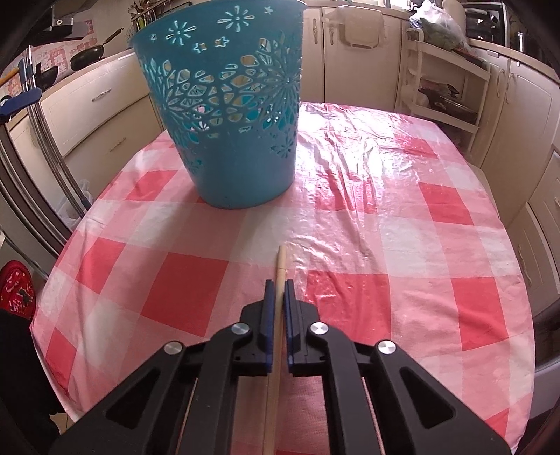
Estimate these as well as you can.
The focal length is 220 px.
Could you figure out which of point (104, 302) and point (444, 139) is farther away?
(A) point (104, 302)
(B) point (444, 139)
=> (B) point (444, 139)
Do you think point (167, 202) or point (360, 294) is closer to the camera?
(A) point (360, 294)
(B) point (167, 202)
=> (A) point (360, 294)
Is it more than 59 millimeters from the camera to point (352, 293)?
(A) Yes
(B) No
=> (A) Yes
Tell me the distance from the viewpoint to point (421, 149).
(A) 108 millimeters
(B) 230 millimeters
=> (B) 230 millimeters
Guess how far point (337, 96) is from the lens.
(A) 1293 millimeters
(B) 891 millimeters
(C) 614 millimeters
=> (B) 891 millimeters
